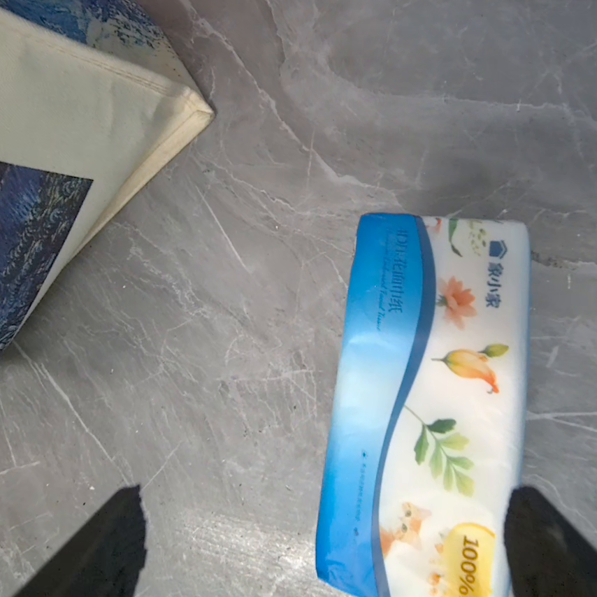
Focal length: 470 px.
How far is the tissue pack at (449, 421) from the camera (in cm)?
16.8
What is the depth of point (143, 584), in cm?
28.6
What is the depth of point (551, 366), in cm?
24.1
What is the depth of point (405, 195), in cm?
27.5
